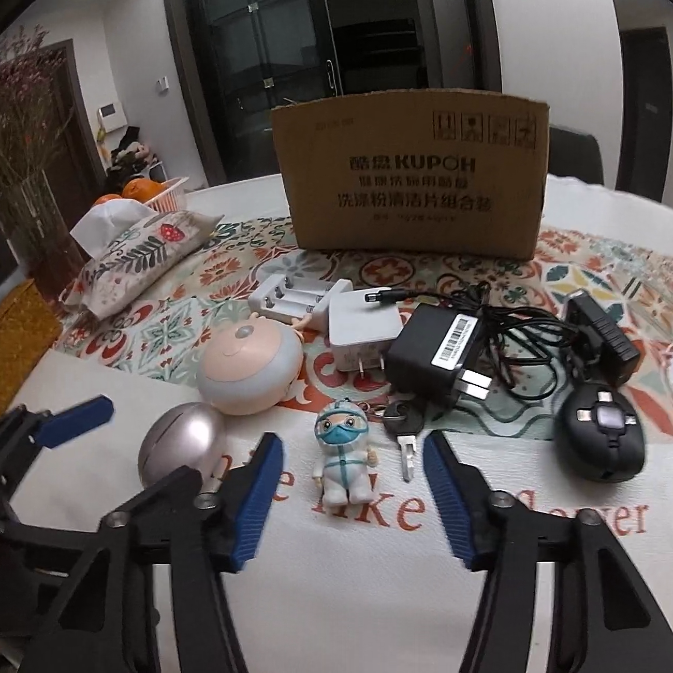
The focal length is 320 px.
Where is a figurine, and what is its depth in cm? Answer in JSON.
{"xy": [345, 456], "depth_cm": 13.7}
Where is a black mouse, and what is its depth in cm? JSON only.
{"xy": [600, 439], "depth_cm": 11.0}
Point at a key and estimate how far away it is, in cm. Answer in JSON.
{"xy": [405, 445], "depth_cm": 15.5}
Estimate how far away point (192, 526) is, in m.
0.06
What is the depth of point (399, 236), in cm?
26.6
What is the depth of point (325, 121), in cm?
20.2
